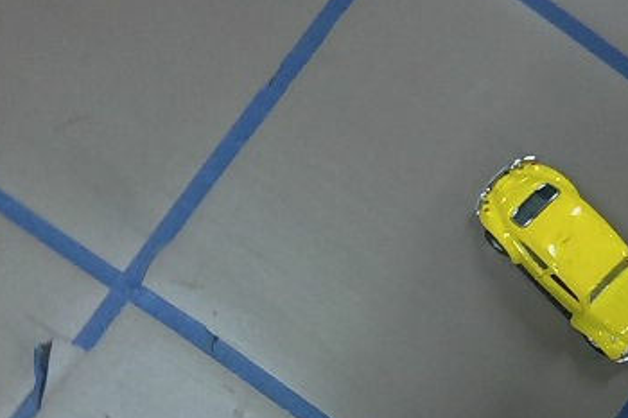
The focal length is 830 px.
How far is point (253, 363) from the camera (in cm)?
41.8
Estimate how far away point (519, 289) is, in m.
0.429
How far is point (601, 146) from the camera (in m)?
0.432
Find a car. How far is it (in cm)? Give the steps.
Location: (537, 221)
Edge pixels: (543, 289), (608, 225)
Apparent size = √((608 − 543)² + (289 − 225)²) = 91 px
Actual size ≈ 4.4 cm
Depth = focal length × actual size ÷ apparent size = 830 × 4.4 ÷ 91 = 40.1 cm
